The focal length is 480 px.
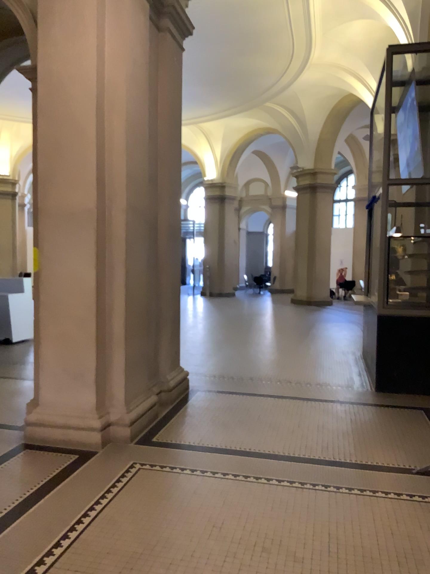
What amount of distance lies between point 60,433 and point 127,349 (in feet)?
2.99

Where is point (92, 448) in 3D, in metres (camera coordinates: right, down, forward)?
(-1.01, 1.38, 3.96)

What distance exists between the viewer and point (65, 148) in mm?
3982

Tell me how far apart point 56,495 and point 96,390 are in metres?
1.09

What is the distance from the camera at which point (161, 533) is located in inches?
107

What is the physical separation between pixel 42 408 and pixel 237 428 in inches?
67.8

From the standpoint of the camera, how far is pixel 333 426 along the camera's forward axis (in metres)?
4.49

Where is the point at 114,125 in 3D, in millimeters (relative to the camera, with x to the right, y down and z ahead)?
(-851, -1320, 4098)

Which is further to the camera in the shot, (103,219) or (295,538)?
(103,219)

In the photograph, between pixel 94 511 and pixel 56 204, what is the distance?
2402mm

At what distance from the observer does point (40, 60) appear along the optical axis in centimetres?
405

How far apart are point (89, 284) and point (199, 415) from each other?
67.5 inches

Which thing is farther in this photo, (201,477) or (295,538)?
(201,477)

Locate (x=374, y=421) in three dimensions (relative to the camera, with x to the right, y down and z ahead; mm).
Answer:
(1540, 1355, 4633)

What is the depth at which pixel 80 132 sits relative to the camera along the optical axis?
3.96 meters

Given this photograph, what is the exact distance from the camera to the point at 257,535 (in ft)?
8.95

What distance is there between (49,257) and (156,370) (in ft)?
5.32

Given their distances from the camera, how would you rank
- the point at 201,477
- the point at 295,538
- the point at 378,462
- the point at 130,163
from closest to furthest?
the point at 295,538 → the point at 201,477 → the point at 378,462 → the point at 130,163

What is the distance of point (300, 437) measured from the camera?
13.9ft

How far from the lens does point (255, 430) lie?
435 centimetres

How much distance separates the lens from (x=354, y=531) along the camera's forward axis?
110 inches

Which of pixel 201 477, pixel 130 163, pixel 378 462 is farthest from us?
pixel 130 163
